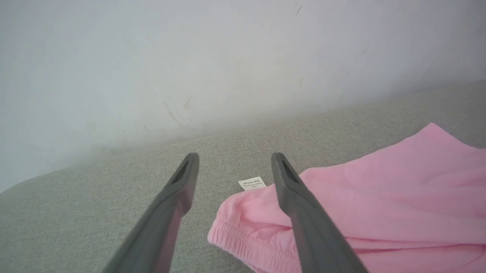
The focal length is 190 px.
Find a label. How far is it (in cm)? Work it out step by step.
Pixel: (252, 183)
Edges: (241, 186), (263, 181)
Apparent size = √((263 - 241)² + (186 - 181)²) = 23 px
Actual size ≈ 2.7 cm
Distance = focal length · actual size / apparent size = 190 · 2.7 / 23 = 22.3 cm
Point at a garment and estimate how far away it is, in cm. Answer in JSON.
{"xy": [379, 205], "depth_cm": 18.7}
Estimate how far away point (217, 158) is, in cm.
26.2
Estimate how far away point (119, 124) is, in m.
0.360
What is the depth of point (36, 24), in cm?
22.7
